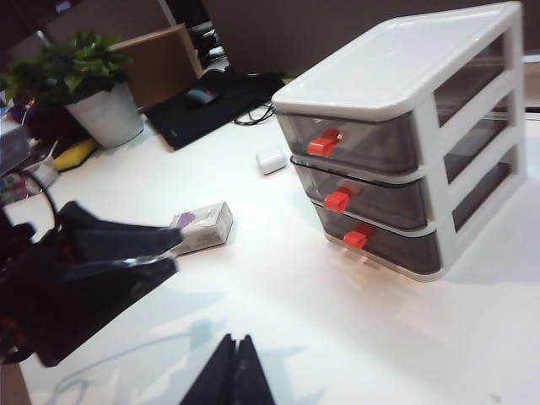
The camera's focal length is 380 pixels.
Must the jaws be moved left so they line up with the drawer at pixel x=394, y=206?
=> No.
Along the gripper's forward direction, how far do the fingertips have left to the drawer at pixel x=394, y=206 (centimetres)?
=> 18.7
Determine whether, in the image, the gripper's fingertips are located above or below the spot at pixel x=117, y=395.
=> Above.
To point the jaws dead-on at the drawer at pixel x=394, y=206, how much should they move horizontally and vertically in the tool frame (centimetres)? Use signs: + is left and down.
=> (-9.6, 7.4)
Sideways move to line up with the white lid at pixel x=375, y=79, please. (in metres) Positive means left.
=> -0.077
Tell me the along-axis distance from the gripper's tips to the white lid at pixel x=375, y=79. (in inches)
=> 8.7
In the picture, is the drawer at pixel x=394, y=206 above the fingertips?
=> Yes.
